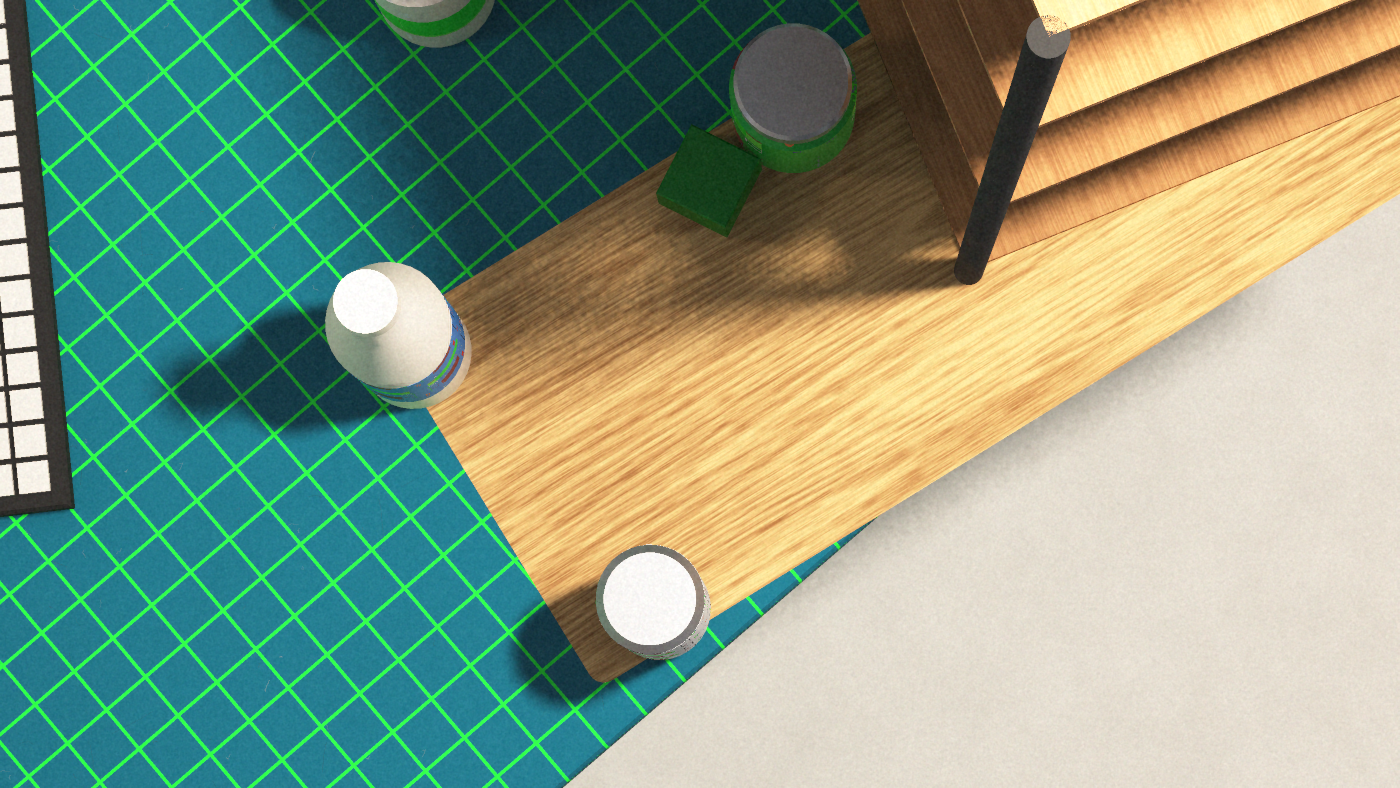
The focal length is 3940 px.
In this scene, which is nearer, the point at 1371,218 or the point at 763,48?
the point at 763,48

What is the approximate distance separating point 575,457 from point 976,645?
0.969 meters

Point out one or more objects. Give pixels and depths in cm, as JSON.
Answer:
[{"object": "jar", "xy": [793, 98], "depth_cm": 196.4}, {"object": "can", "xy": [653, 602], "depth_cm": 191.0}]

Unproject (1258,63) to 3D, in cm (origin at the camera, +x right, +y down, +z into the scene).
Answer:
(25.9, -15.3, 183.0)

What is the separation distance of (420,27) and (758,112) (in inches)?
7.25

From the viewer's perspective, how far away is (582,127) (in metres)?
2.068

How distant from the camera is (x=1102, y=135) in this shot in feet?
6.001

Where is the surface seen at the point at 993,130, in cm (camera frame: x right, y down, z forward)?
(13.6, -12.2, 183.1)

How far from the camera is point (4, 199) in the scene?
6.742ft

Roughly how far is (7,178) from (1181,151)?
2.008 feet

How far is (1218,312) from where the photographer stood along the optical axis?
2987 millimetres

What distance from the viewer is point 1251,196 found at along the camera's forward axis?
2.055 metres

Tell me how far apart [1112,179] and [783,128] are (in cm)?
19.5

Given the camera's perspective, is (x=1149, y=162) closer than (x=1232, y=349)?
Yes

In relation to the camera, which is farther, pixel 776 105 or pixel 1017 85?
pixel 776 105

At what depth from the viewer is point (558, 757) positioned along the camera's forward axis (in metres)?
2.038

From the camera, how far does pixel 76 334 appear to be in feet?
6.774

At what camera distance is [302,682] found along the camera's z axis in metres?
2.045
